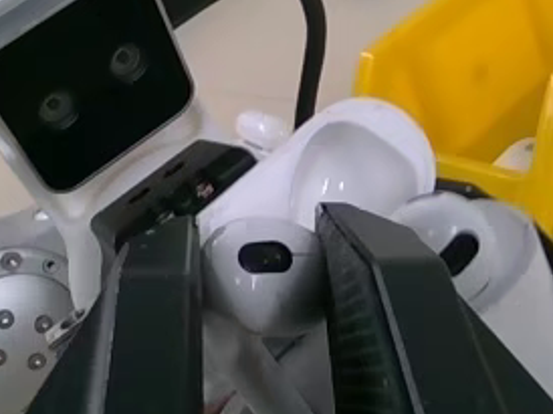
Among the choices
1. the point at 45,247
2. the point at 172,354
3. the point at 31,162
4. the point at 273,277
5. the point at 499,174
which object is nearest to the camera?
the point at 172,354

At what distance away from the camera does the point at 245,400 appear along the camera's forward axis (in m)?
0.109

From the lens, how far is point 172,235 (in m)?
0.086

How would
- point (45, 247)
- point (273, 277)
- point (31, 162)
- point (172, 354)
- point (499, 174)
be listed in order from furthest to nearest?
point (499, 174)
point (45, 247)
point (31, 162)
point (273, 277)
point (172, 354)

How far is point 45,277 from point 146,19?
10.0cm

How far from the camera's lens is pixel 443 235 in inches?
4.29

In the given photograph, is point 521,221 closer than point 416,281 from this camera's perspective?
No

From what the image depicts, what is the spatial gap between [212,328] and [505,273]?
3.9cm

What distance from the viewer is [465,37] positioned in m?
0.412

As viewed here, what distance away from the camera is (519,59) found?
43.5 centimetres

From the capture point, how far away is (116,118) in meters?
0.170

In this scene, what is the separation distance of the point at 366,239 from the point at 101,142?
0.100 meters

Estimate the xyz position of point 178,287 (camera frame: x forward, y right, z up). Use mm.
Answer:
(74, -9, -7)

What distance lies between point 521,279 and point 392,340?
1.74 inches

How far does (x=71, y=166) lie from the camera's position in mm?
170

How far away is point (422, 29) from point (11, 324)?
0.832 ft

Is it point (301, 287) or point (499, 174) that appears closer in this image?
point (301, 287)

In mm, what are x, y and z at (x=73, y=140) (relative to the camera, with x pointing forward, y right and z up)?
(166, -43, 14)

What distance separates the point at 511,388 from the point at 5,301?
0.616ft

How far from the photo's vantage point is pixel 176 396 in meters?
0.063

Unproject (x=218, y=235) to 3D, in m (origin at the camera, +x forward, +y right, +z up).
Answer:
(0.098, -0.007, -0.003)

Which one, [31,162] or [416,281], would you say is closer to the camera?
[416,281]

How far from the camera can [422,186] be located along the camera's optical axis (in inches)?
4.64
